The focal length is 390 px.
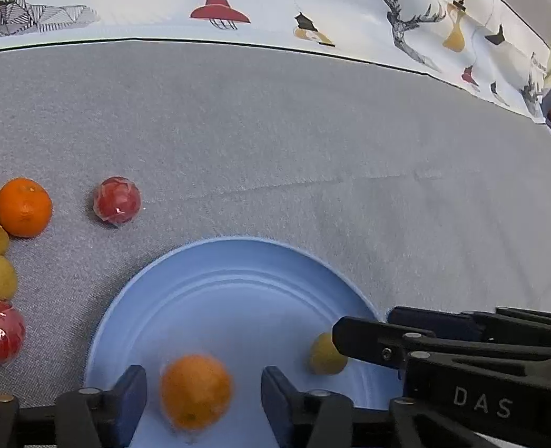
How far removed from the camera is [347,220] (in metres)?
0.337

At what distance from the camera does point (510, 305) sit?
0.387 metres

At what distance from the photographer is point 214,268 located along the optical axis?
0.241 meters

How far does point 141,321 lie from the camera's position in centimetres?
20.4

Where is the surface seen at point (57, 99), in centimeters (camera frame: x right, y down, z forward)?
(-17.5, -11.1, 28.1)

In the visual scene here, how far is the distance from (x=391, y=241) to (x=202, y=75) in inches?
9.45

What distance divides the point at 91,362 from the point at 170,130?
0.204 m

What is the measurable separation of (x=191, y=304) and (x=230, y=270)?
3.4 cm

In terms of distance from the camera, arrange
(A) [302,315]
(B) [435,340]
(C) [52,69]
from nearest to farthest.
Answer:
(B) [435,340] → (A) [302,315] → (C) [52,69]

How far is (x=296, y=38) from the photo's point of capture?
497 mm

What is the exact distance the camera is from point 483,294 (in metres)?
0.371

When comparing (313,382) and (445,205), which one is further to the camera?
(445,205)

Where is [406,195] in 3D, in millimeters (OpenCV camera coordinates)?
(139, -33, 398)

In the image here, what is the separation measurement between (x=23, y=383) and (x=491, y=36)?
1.019 meters

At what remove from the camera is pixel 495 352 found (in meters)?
0.124

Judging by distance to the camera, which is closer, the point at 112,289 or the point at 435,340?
the point at 435,340

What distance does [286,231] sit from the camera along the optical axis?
30.3cm

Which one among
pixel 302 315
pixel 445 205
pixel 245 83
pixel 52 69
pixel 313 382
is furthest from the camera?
pixel 445 205

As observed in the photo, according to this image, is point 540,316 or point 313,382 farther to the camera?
point 313,382

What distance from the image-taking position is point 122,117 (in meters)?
0.297

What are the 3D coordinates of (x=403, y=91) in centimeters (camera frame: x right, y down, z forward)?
(19.6, -20.0, 54.5)

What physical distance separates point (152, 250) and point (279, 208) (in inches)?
4.32

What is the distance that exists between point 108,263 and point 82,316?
3.9cm
